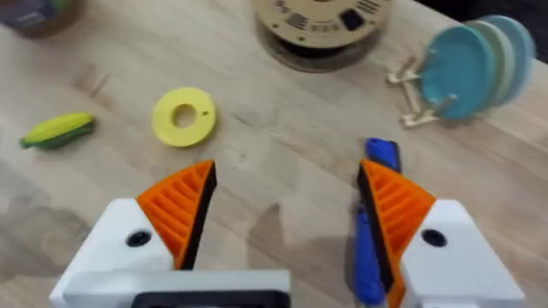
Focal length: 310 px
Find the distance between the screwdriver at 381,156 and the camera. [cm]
Approximately 40.0cm.

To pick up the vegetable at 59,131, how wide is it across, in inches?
The vegetable at 59,131: about 1.6in.

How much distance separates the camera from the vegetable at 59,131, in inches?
It's roughly 16.7in from the lens.

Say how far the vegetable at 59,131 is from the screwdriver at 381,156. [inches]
Approximately 16.9in.

